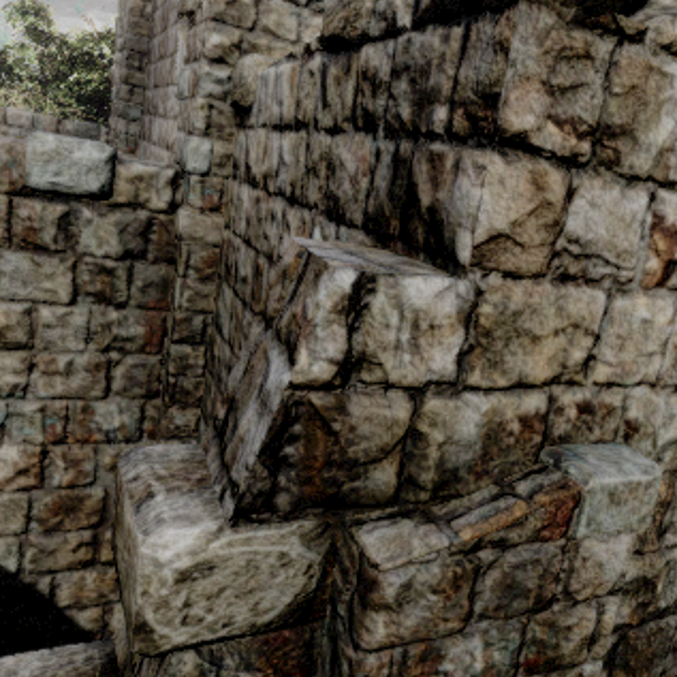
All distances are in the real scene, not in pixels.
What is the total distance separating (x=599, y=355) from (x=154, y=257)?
17.0 feet

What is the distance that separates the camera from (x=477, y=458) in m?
2.79

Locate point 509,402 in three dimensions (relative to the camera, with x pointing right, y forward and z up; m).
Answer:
(0.72, 2.76, -0.27)

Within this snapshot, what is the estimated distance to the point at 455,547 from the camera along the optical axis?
2453 millimetres

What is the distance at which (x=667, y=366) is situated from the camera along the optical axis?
306 cm

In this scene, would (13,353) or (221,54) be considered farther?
(13,353)

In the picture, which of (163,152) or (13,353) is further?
(163,152)

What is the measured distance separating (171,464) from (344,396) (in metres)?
0.87

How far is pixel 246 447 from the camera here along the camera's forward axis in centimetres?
256

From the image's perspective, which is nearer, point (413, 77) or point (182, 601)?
point (182, 601)

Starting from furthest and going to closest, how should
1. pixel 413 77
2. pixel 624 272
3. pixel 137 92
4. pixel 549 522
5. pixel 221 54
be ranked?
pixel 137 92 > pixel 221 54 > pixel 413 77 > pixel 624 272 > pixel 549 522

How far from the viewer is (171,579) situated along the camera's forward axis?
2.44m

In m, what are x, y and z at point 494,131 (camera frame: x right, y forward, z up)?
(0.57, 2.37, 0.74)

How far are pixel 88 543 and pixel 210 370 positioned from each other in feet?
7.76

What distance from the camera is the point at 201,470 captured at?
9.49 feet

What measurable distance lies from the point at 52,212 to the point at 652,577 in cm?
582

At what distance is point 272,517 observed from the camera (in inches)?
99.6

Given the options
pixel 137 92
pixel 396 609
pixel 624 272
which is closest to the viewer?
pixel 396 609

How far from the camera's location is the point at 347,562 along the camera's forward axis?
8.46 feet

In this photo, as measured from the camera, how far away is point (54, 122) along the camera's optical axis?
1938 centimetres

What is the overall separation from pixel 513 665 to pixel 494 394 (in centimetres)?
113

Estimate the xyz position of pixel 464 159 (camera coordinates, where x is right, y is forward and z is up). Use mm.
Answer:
(493, 2561, 687)

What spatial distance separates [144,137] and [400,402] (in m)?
13.0
